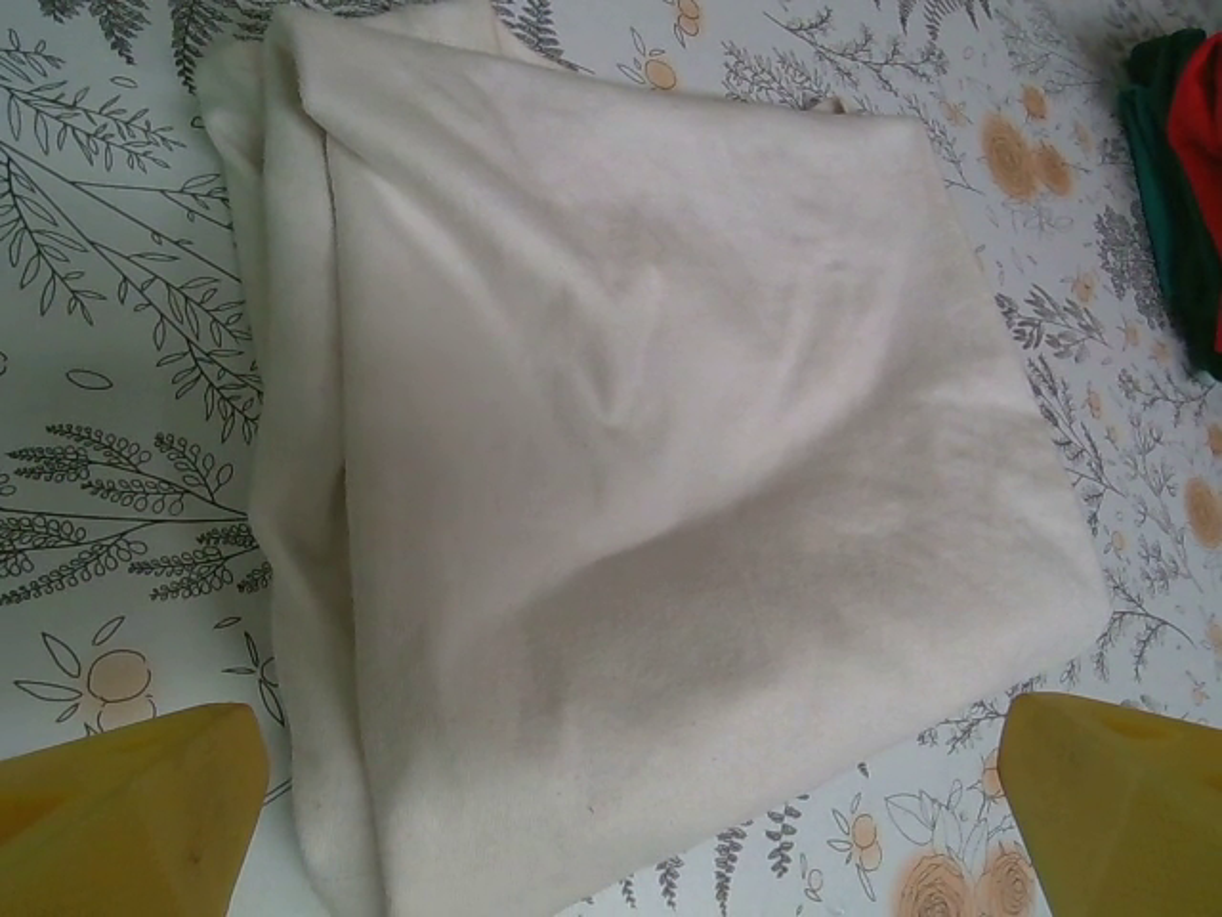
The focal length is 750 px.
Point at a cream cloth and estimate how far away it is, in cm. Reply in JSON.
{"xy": [663, 497], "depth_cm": 20.3}
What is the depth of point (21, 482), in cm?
14.5
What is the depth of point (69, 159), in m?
0.161
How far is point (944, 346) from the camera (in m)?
0.258
